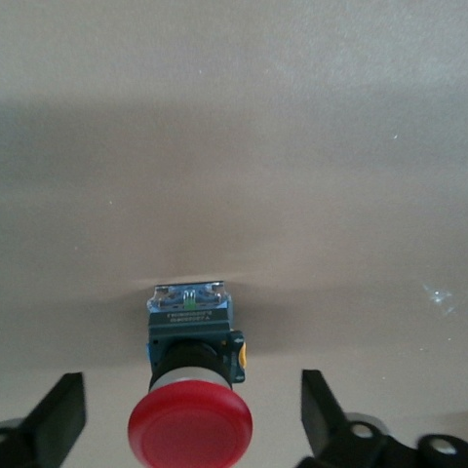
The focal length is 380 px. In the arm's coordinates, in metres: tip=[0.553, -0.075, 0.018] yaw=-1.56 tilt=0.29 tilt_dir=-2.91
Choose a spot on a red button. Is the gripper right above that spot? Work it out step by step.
Red button: at (190, 426)
Spot straight below the gripper: (194, 341)
Gap right in the picture ~ -0.002 m
Gap up in the picture ~ 0.024 m (as if seen from straight overhead; perspective puts the point's pixel below the landing spot)
Picture right, in the arm's axes = (cos(yaw), sin(yaw)) = (cos(-1.56), sin(-1.56)) = (0.011, -1.000)
Picture up, in the arm's axes = (-sin(yaw), cos(yaw)) = (1.000, 0.011)
Move = gap right * picture right + gap up * picture up = -0.002 * (0.011, -1.000) + 0.024 * (1.000, 0.011) = (0.024, 0.002) m
New position = tip + move = (0.553, -0.075) + (0.024, 0.002) = (0.577, -0.073) m
Distance to move = sqrt(0.024**2 + 0.002**2) = 0.024 m
Lined up (within 0.02 m)? 0.024 >= 0.02, so no
